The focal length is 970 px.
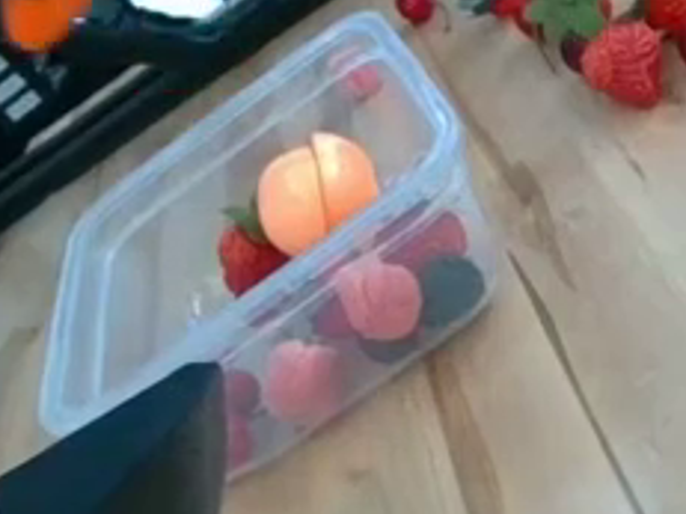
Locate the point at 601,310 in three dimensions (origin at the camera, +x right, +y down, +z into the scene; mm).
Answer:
(82, 17, 303)

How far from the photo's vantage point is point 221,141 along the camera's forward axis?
17.24 inches

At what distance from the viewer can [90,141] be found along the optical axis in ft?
2.465

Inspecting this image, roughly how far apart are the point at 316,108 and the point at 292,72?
0.021m

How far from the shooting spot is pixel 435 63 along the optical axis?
1.682 feet

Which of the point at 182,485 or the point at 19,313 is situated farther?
the point at 19,313

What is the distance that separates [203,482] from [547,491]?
18.8 centimetres

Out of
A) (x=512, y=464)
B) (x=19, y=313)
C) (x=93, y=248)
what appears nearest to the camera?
(x=512, y=464)

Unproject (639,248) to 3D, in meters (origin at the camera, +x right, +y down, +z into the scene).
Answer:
(0.098, -0.003, 0.312)

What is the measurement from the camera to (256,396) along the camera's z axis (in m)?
0.323

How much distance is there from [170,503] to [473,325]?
0.839 ft

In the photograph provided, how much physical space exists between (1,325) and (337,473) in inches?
14.08

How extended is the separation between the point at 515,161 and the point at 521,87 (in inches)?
2.27

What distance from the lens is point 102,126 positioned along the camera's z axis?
752 mm

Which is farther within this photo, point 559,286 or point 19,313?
point 19,313

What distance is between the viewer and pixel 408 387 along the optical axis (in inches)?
13.12

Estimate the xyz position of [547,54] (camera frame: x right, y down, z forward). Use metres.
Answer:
(0.096, -0.094, 0.444)

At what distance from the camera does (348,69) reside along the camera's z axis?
42.3cm

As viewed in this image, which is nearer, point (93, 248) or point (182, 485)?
point (182, 485)

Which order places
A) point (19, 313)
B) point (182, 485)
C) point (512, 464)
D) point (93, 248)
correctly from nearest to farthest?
point (182, 485) → point (512, 464) → point (93, 248) → point (19, 313)

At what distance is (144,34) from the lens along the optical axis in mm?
733

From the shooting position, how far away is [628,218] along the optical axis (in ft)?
1.069

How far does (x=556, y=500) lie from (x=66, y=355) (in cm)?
19.1
